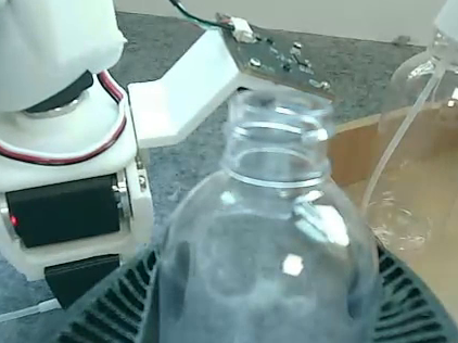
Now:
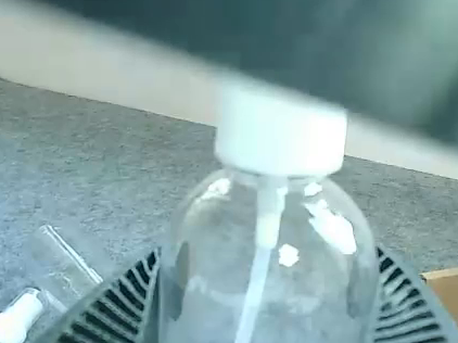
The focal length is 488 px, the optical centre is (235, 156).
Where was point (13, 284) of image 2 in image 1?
out of view
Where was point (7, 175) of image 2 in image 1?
out of view
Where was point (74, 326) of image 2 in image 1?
on the gripper
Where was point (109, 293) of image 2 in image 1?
on the gripper
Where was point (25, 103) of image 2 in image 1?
out of view
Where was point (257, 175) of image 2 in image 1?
moved
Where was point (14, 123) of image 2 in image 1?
out of view
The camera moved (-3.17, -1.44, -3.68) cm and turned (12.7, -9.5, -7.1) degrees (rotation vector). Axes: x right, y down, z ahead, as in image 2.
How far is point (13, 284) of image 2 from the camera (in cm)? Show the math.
In image 1: out of view, so can't triangulate
Depth ≈ 32.1 cm
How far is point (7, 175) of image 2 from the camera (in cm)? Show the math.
In image 1: out of view, so can't triangulate
Depth ≈ 45.2 cm
